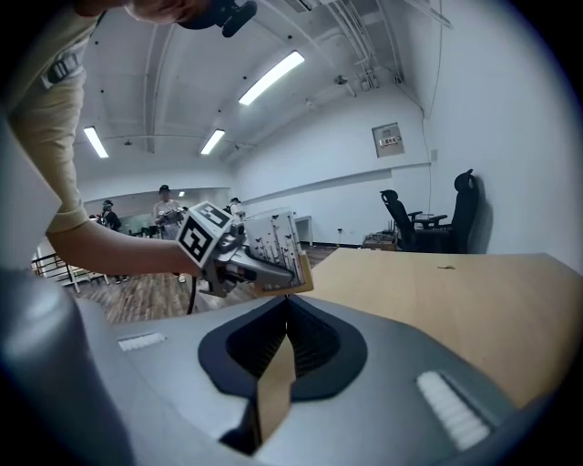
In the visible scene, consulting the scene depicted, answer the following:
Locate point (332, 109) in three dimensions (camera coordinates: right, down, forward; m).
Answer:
(0.837, -2.278, 2.086)

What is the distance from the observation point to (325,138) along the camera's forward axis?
2352mm

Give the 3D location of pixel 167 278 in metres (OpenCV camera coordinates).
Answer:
(-2.409, 0.985, 2.137)

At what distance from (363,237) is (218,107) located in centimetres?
395.1

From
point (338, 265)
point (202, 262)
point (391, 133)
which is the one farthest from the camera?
point (391, 133)

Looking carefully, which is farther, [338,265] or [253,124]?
[253,124]

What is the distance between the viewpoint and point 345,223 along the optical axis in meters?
2.599

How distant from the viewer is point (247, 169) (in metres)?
4.148

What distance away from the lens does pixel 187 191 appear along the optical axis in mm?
4002

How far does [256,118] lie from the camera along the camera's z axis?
8.693ft

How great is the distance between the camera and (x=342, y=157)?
2.256 meters

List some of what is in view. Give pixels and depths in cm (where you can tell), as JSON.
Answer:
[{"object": "person", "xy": [163, 205]}, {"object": "stand", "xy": [270, 240], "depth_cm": 20.8}]

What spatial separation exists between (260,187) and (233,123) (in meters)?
1.867

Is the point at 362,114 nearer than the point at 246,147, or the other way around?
the point at 362,114

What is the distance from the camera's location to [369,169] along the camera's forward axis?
2.014 meters

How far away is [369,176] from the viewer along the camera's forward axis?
210.3 centimetres

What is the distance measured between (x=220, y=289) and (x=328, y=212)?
2789 millimetres

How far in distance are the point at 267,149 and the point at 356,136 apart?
2.294 metres
